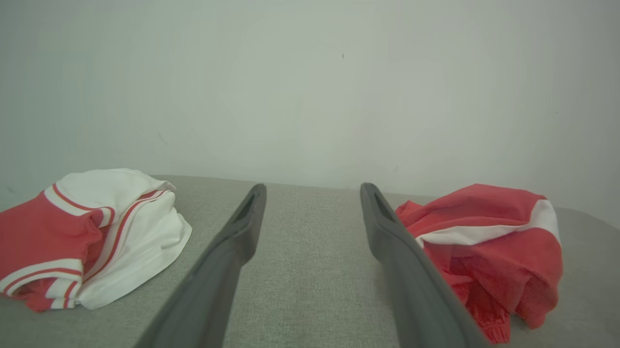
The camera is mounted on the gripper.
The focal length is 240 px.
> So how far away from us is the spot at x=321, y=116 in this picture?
0.562 m.
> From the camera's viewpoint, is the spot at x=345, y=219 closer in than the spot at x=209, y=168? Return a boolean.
True
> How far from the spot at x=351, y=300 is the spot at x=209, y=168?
0.502 m.
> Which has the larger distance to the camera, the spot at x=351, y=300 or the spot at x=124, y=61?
The spot at x=124, y=61.
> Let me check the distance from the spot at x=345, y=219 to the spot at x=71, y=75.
0.678 m.
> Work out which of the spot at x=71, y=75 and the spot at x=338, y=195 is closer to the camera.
The spot at x=338, y=195.
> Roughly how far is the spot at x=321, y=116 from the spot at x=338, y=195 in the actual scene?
0.229 m.
